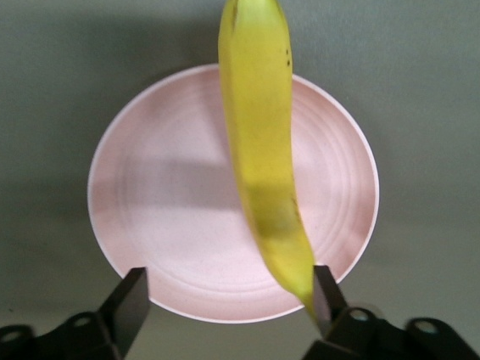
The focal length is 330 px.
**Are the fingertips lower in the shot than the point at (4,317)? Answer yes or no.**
No.

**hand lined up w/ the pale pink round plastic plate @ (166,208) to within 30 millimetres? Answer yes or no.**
no

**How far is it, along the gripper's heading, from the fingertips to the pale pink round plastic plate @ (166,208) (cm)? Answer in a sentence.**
The gripper's remaining advance to be level with the pale pink round plastic plate @ (166,208) is 7.5 centimetres.

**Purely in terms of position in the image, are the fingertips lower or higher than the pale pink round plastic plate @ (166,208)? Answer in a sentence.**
The fingertips are lower in the image.

